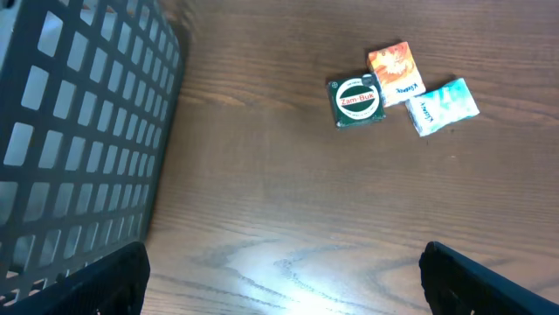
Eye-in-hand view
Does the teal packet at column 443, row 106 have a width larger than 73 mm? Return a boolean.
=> False
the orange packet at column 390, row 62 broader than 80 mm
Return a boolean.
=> False
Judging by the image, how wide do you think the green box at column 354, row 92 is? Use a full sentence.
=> The green box at column 354, row 92 has a width of 66 mm.
